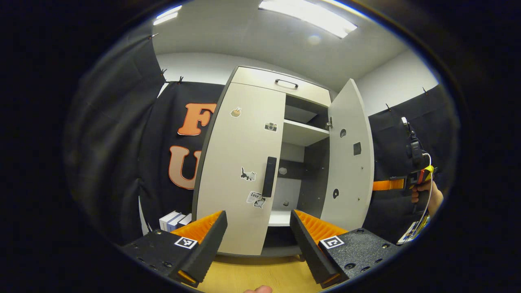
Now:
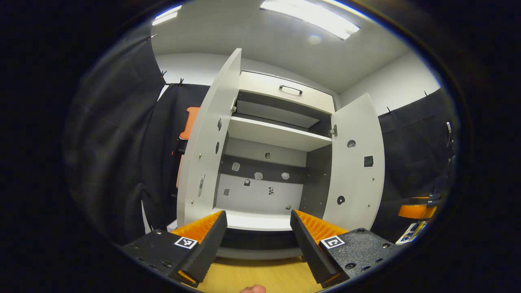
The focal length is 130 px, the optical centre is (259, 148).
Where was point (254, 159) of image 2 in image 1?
hidden
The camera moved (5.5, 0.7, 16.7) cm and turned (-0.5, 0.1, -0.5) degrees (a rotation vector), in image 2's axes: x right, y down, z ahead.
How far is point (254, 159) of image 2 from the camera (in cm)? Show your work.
Same point in image 1: hidden, so can't triangulate
Depth ≈ 76.7 cm
